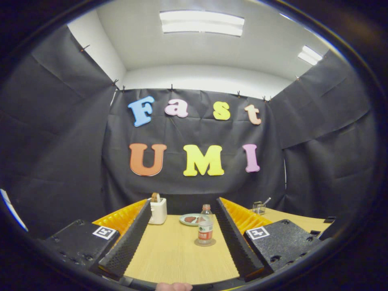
the white cup seen at (158, 210) range from camera = 64.9 cm
depth reading for the bottle seen at (205, 225) = 42.2 cm
farther item, point (165, 180) vs the small plate seen at (188, 219) = Point (165, 180)
distance camera to point (147, 125) = 114.4 cm
depth to point (80, 190) = 63.7 cm
